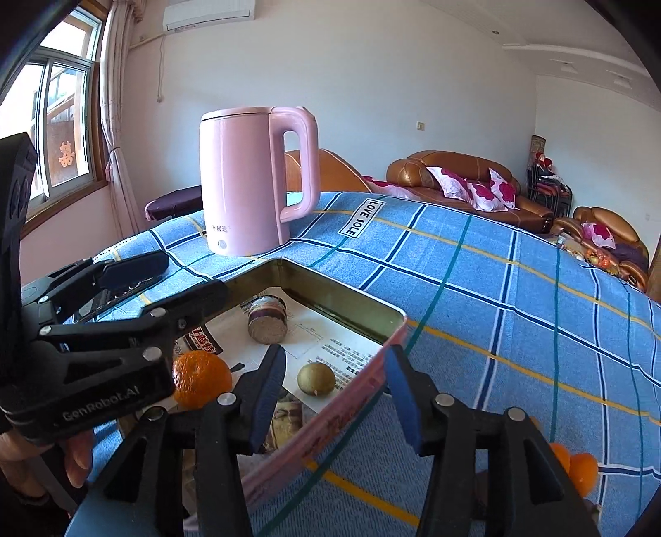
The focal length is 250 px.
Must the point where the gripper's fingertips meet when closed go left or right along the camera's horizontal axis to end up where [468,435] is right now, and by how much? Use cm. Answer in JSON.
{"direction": "right", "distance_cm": 3.8}

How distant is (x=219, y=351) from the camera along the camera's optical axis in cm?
20.2

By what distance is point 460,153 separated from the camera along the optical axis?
2.340m

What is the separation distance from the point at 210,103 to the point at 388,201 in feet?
6.862

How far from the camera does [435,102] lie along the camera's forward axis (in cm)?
209.6

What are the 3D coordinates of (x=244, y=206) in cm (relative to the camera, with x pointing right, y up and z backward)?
(-12.3, 10.8, -32.4)

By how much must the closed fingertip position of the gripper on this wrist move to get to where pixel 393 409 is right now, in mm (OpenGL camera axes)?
(41, -52, -32)

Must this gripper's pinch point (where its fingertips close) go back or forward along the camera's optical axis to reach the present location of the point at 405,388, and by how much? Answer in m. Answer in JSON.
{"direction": "back", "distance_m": 0.042}

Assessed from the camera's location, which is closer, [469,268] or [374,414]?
[374,414]

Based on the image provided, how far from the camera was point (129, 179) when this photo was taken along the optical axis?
1406 mm

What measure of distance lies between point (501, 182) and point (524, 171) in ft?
4.401

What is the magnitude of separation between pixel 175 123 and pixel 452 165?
268.7 centimetres

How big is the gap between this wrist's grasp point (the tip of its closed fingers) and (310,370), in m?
0.044

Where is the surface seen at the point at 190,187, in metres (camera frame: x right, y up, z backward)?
(-1.249, 0.845, -1.837)

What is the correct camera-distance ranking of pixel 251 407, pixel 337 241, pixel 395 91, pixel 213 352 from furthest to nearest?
pixel 395 91 → pixel 337 241 → pixel 213 352 → pixel 251 407

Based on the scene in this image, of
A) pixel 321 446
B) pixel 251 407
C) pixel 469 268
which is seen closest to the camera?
pixel 251 407

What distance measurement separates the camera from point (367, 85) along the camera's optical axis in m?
1.851

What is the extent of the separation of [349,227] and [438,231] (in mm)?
136

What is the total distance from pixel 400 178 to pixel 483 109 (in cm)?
181.4

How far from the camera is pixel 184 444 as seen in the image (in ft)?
0.202

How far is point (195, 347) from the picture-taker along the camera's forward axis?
0.649ft

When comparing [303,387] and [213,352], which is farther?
[213,352]

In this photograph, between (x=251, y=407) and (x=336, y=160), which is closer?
(x=251, y=407)

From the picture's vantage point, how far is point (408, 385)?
86 millimetres

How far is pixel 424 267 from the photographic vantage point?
305 mm

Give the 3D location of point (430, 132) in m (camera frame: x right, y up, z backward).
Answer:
(1.062, 1.668, -2.275)

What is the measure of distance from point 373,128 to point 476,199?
1.195 metres
